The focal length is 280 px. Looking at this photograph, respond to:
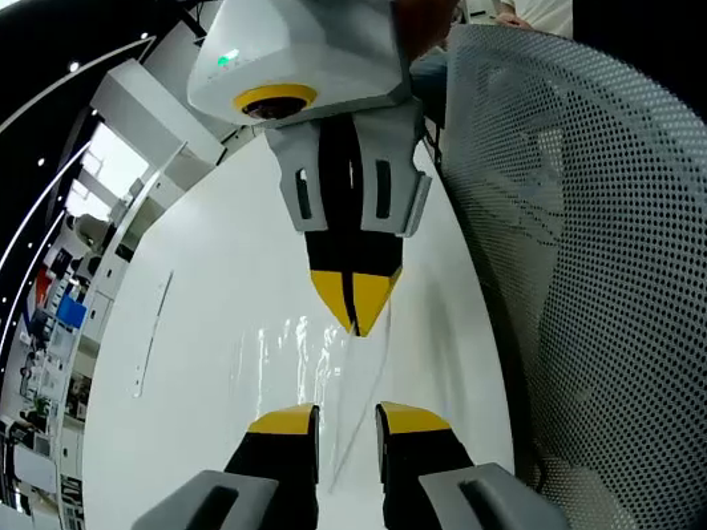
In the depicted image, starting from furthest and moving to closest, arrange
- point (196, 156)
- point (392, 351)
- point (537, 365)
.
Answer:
point (196, 156) → point (392, 351) → point (537, 365)

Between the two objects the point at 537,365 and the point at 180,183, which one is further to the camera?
the point at 180,183

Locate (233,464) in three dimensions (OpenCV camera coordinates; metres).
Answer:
(-0.034, 0.057, 0.060)

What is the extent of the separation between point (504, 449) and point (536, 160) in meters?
0.194

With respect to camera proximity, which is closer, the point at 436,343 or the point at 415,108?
the point at 415,108

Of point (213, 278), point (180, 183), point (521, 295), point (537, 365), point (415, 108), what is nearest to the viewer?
point (415, 108)

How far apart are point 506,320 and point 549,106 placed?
0.166 m

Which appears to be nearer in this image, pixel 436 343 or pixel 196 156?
pixel 436 343

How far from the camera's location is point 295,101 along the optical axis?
0.079m

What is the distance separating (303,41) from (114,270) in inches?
107.17

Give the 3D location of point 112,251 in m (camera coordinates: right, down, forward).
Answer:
(-2.321, -0.157, 1.975)

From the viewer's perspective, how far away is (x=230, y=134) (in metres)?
4.395

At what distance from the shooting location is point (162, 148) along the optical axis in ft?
10.967

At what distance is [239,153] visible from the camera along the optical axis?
77.4cm

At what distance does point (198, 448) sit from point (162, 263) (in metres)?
0.561

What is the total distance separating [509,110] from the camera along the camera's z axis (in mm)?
159

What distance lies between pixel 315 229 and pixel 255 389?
0.683ft

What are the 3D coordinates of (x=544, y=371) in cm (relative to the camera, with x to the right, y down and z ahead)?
(13.6, 7.3, 15.5)

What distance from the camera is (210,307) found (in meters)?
0.391

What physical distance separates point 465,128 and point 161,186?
3366 millimetres

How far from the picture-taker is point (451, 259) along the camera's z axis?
239mm

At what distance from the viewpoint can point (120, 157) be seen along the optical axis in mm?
3659

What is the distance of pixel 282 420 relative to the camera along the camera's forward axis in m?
0.086
